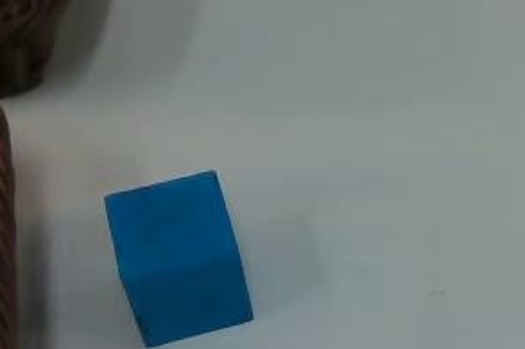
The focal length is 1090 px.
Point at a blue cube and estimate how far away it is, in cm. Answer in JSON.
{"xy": [180, 256], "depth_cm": 44.3}
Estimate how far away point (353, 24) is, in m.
0.613
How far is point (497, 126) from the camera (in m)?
0.555
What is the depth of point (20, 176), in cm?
54.5
